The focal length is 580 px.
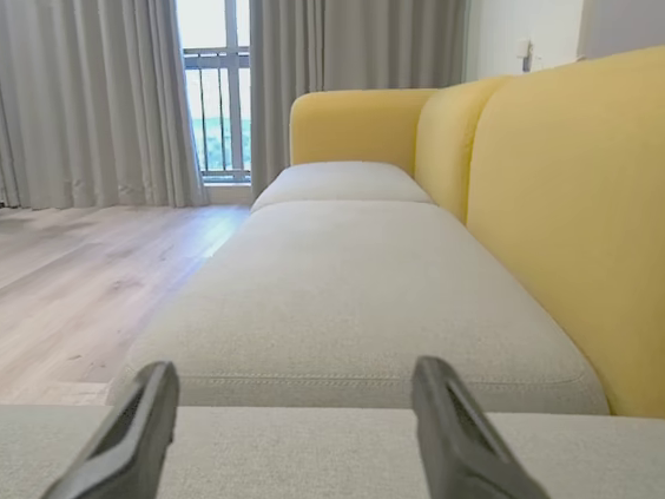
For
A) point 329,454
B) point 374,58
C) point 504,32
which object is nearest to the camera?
point 329,454

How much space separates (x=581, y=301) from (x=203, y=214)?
2916mm

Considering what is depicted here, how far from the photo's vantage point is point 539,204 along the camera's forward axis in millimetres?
989

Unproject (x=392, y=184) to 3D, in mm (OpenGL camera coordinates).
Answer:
(192, 207, -1981)

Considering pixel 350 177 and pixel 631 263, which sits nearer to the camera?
pixel 631 263

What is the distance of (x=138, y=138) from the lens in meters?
3.729

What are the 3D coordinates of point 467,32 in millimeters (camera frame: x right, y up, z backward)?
(733, 1176, -3442)

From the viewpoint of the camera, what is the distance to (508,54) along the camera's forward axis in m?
2.556

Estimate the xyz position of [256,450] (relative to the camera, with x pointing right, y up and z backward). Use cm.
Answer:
(-5.3, -13.9, -38.7)

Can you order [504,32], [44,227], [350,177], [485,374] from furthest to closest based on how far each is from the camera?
[44,227] → [504,32] → [350,177] → [485,374]

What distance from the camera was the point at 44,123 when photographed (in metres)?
3.716

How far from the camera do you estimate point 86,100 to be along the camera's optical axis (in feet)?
12.119

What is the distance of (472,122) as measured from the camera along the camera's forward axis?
166.8 cm

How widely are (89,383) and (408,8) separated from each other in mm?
2975

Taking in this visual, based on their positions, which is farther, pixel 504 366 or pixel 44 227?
pixel 44 227

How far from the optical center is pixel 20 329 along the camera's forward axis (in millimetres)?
1636

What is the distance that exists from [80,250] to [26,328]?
0.985 metres

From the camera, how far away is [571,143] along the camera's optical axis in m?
0.882

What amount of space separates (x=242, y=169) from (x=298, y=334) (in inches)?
132.08

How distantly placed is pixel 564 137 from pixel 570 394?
1.453 feet

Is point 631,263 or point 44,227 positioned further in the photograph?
point 44,227

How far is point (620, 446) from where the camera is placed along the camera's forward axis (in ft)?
1.374

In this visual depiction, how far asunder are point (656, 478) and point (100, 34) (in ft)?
12.805
